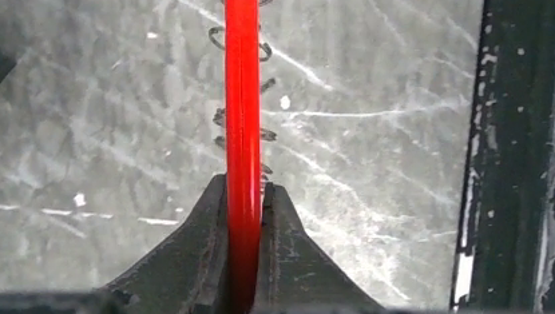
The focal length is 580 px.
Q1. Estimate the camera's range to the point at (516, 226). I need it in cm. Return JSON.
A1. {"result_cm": 41.6}

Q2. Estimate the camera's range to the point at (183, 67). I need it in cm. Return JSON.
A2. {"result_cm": 36.5}

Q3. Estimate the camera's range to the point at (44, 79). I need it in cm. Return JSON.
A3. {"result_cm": 34.9}

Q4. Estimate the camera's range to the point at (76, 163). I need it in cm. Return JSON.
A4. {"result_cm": 35.6}

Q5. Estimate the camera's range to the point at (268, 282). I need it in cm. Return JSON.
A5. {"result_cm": 8.6}

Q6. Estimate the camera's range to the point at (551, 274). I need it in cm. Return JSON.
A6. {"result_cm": 41.8}

